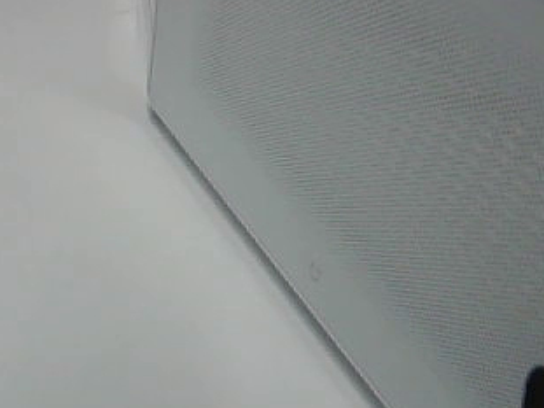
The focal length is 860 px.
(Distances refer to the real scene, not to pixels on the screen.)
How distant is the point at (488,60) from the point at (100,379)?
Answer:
235 mm
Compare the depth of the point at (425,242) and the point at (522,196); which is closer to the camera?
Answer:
The point at (522,196)
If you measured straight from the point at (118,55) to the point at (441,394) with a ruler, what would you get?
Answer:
330 mm
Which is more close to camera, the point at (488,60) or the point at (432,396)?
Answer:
The point at (488,60)
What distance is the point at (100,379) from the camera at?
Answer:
416 mm
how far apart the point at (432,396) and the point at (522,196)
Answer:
122 mm
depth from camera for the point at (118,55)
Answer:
592 mm
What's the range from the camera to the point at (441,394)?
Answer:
388 mm
